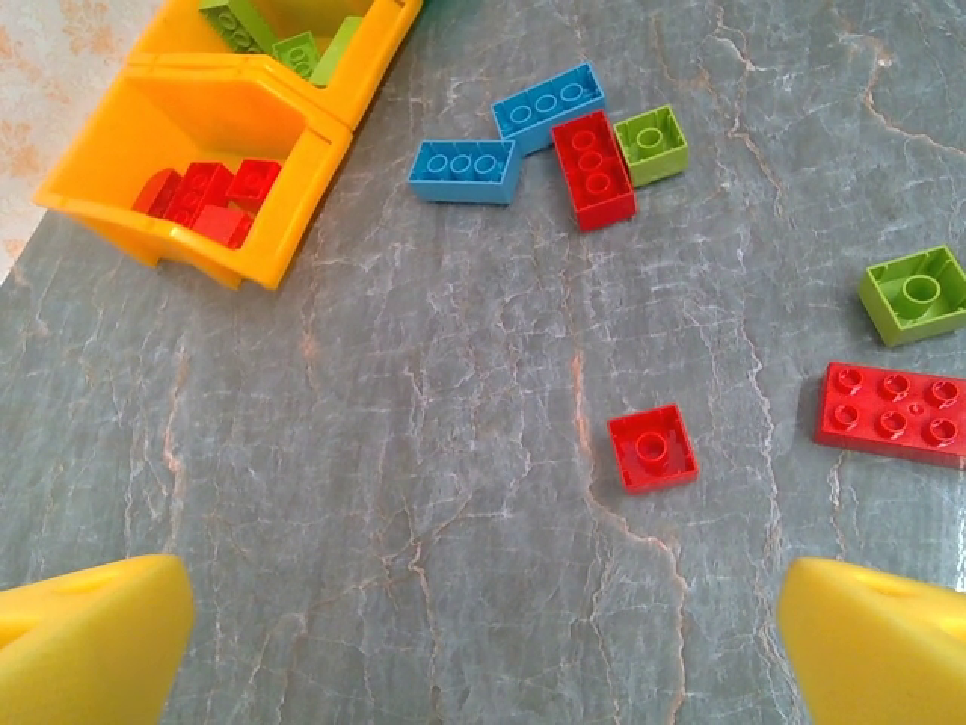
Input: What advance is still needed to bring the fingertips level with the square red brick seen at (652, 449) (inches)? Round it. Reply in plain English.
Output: The approach-axis offset between the TCP and the square red brick seen at (652, 449) is 6 in.
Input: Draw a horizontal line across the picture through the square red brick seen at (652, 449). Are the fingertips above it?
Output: No.
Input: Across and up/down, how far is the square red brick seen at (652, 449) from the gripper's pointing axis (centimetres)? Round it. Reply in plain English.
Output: The sideways and vertical offset from the gripper's axis to the square red brick seen at (652, 449) is 8 cm to the right and 8 cm down.
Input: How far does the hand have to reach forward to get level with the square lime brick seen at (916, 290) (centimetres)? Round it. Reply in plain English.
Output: The gripper's remaining advance to be level with the square lime brick seen at (916, 290) is 18 cm.
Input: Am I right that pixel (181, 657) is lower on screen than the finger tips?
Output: Yes.
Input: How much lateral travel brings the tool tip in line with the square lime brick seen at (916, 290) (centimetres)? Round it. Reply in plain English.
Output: Measured left/right from the fingertips, the square lime brick seen at (916, 290) sits 19 cm to the right.
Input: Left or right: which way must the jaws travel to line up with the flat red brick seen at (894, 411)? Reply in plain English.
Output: The flat red brick seen at (894, 411) is positioned to the gripper's right.
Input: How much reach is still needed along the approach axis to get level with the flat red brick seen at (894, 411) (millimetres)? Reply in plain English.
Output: The approach depth from the fingertips to the flat red brick seen at (894, 411) is about 136 mm.
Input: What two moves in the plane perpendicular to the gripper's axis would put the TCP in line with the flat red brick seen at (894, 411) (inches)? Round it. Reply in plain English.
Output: The sideways and vertical offset from the gripper's axis to the flat red brick seen at (894, 411) is 6 in to the right and 2 in down.
